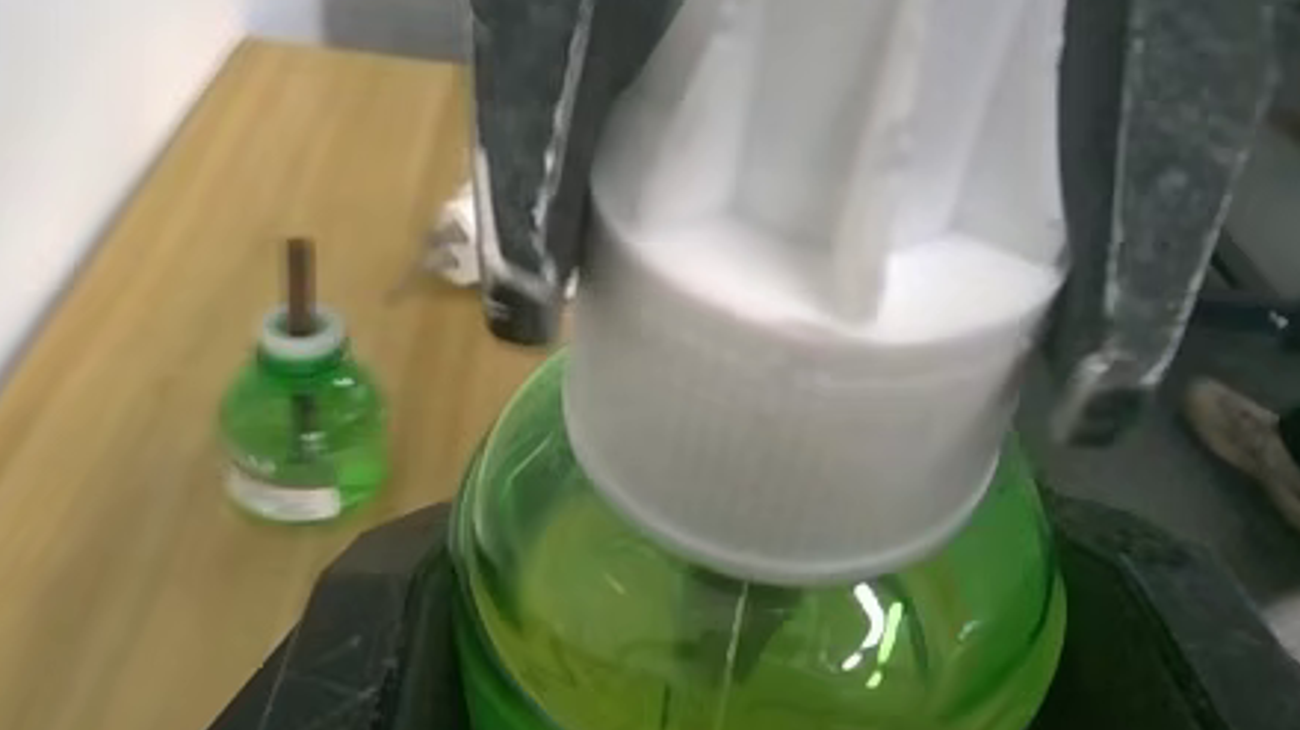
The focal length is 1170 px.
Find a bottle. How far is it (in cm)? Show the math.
Location: (302, 415)
Opposite edges: (231, 388), (366, 375)
Apparent size = sqrt((366 - 231)^2 + (388 - 375)^2) = 136 px
True size: about 3.3 cm
Distance from the camera = focal length * true size / apparent size = 1170 * 3.3 / 136 = 28.4 cm
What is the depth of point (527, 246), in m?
0.065
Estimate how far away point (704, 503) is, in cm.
6.1
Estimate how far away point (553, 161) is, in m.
0.065
